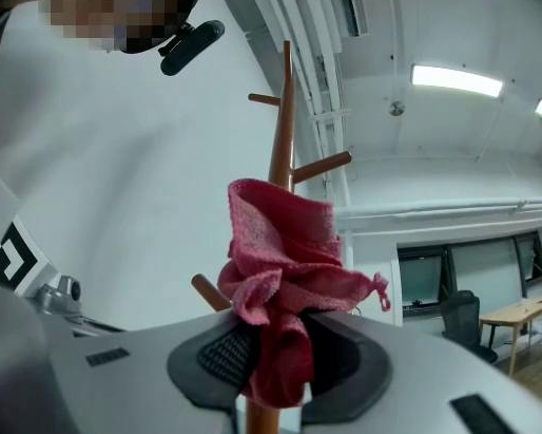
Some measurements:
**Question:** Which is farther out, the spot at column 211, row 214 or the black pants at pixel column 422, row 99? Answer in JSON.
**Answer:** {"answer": null}

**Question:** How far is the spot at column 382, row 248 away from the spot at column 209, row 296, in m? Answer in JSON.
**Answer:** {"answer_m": 2.049}

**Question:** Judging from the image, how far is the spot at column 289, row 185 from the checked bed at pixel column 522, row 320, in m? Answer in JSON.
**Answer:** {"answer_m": null}

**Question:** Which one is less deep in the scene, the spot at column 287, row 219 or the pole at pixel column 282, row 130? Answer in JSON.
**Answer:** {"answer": "spot at column 287, row 219"}

